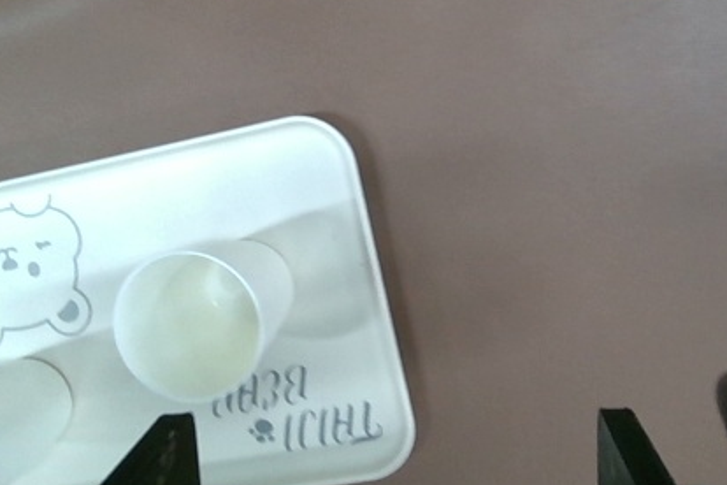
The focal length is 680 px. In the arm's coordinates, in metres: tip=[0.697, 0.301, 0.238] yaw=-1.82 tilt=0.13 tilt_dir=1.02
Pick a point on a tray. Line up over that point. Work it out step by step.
Tray: pixel (322, 417)
Where the gripper would land: (469, 243)
Offset right in the picture ≈ -0.091 m
Offset up in the picture ≈ -0.108 m
Picture right, in the arm's axes = (cos(yaw), sin(yaw)) = (cos(-1.82), sin(-1.82)) = (-0.247, -0.969)
Picture up, in the arm's axes = (-sin(yaw), cos(yaw)) = (0.969, -0.247)
Move = offset right × picture right + offset up × picture up = -0.091 × (-0.247, -0.969) + (-0.108) × (0.969, -0.247) = (-0.082, 0.115) m
Target = tip + move = (0.697, 0.301) + (-0.082, 0.115) = (0.615, 0.416) m
Length of the move = √((-0.082)² + 0.115²) = 0.141 m
Lined up to begin with (within 0.02 m)? 0.141 ≥ 0.02, so no
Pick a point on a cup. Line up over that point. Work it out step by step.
Cup: pixel (201, 311)
Where the gripper would land: (469, 243)
Offset right in the picture ≈ -0.161 m
Offset up in the picture ≈ -0.040 m
Picture right, in the arm's axes = (cos(yaw), sin(yaw)) = (cos(-1.82), sin(-1.82)) = (-0.247, -0.969)
Picture up, in the arm's axes = (-sin(yaw), cos(yaw)) = (0.969, -0.247)
Move = offset right × picture right + offset up × picture up = -0.161 × (-0.247, -0.969) + (-0.040) × (0.969, -0.247) = (0.001, 0.166) m
Target = tip + move = (0.697, 0.301) + (0.001, 0.166) = (0.698, 0.467) m
Length of the move = √(0.001² + 0.166²) = 0.166 m
Lined up to begin with (within 0.02 m)? 0.166 ≥ 0.02, so no
